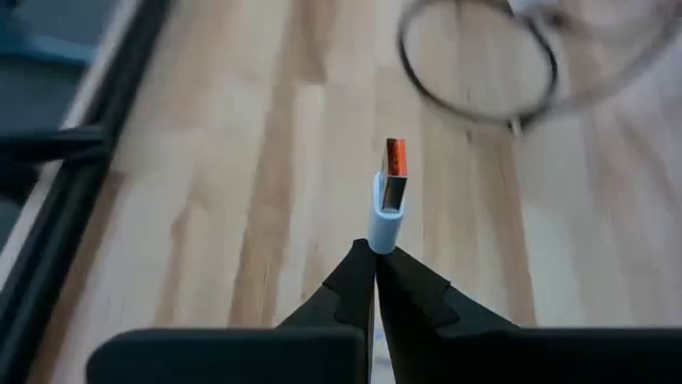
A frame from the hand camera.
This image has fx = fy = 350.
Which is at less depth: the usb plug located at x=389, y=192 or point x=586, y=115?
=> The usb plug located at x=389, y=192
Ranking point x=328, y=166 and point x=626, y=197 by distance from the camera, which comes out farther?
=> Point x=626, y=197
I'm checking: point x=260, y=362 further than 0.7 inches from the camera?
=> Yes
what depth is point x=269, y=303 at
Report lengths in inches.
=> Around 9.2 inches
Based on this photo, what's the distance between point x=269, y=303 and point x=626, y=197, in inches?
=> Around 13.6 inches
